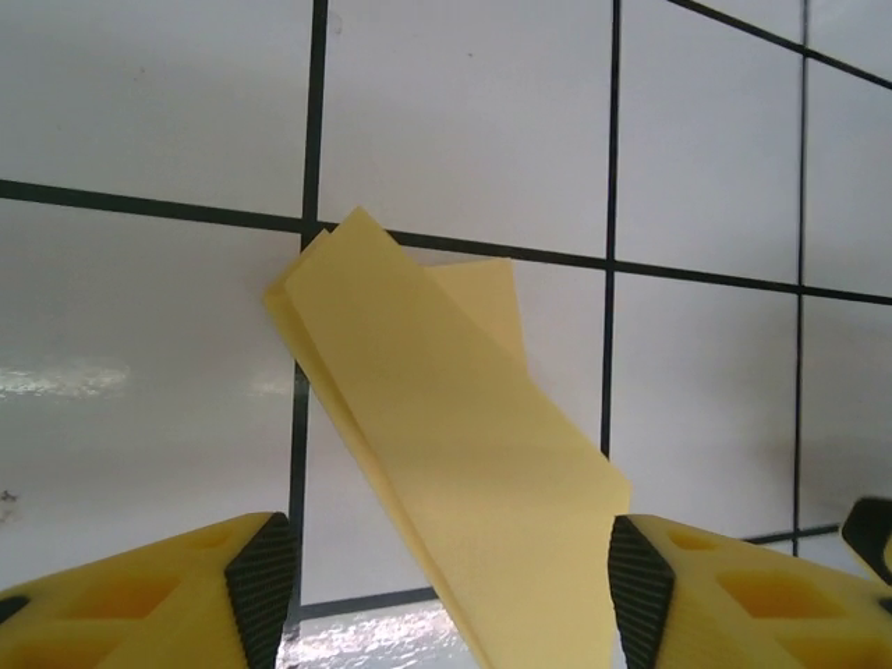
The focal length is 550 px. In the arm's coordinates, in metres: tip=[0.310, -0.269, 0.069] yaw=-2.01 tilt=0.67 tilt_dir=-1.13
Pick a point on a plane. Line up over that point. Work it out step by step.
Plane: at (446, 446)
Going straight down, the gripper lands at: (350, 473)
Offset right in the picture ≈ 0.026 m
Offset up in the picture ≈ 0.006 m
Picture right, in the arm's axes = (cos(yaw), sin(yaw)) = (cos(-2.01), sin(-2.01)) = (-0.425, -0.905)
Picture up, in the arm's axes = (-sin(yaw), cos(yaw)) = (0.905, -0.425)
Move = offset right × picture right + offset up × picture up = 0.026 × (-0.425, -0.905) + 0.006 × (0.905, -0.425) = (-0.006, -0.026) m
Goal = tip + move = (0.310, -0.269) + (-0.006, -0.026) = (0.304, -0.295) m
Distance to move = √((-0.006)² + (-0.026)²) = 0.027 m
Already lined up (within 0.02 m)? 0.027 ≥ 0.02, so no
